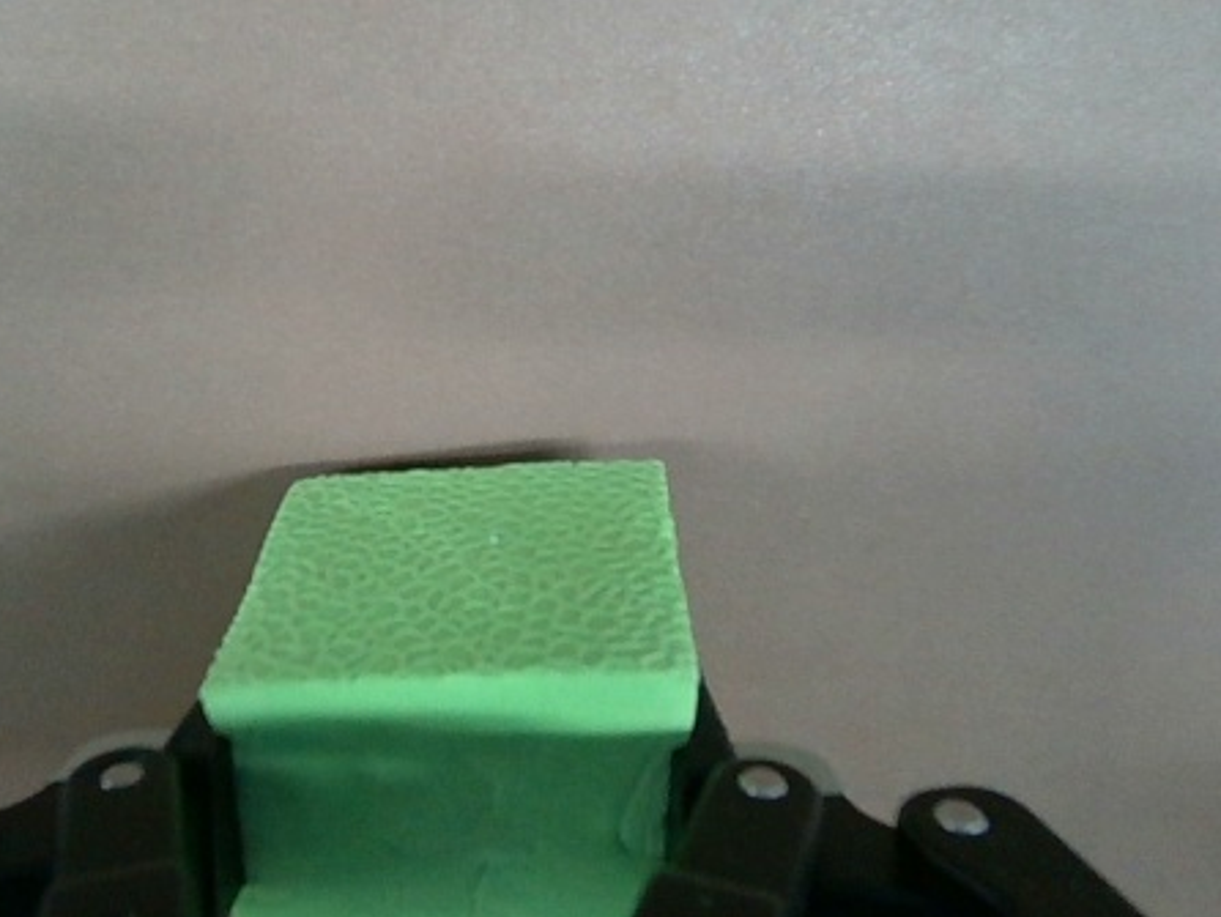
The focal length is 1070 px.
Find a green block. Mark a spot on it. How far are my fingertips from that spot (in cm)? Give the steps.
Where the fingertips would meet: pixel (467, 716), depth: about 16.4 cm
Green block: pixel (450, 685), depth: about 12.0 cm
Ahead = object depth - fingertip depth = 12.0 - 16.4 = -4.4 cm
Right of the fingertips: about 0.1 cm
Down from the fingertips: about -2.0 cm
Distance = sqrt(ahead^2 + right^2 + down^2) = sqrt((-4.4)^2 + 0.1^2 + (-2.0)^2) = 4.8 cm
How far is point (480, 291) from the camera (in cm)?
18.2
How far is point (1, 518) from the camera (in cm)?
17.5
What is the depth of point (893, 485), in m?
0.204
